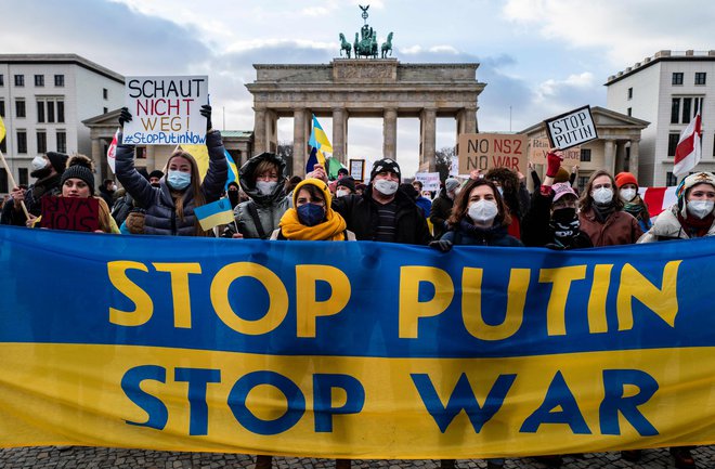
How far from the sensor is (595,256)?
3168 millimetres

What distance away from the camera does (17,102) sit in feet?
196

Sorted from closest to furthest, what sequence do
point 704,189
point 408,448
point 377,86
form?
point 408,448, point 704,189, point 377,86

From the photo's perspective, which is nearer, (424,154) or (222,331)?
(222,331)

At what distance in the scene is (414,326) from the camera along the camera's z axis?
308cm

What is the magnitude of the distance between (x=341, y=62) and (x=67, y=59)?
31343 mm

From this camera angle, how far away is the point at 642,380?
309cm

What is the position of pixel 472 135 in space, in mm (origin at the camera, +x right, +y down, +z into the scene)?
(1753, -1498, 7883)

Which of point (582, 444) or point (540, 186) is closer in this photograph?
point (582, 444)

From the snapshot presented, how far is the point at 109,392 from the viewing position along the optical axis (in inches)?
122

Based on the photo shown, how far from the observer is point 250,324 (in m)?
3.10

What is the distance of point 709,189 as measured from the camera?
12.6ft

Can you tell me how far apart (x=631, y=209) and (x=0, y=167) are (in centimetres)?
7007

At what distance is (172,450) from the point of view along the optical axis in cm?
304

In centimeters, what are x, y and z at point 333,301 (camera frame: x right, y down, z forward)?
(-15, 40, 311)

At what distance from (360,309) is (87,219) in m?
2.17

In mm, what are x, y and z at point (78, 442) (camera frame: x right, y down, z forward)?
(-1653, 1233, 3074)

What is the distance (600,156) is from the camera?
58.3 metres

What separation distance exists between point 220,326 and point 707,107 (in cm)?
6889

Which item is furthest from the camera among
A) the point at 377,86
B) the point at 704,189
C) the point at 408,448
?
the point at 377,86

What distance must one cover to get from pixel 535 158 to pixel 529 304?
639cm

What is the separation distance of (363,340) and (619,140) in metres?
62.0

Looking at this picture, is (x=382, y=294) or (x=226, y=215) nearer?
(x=382, y=294)
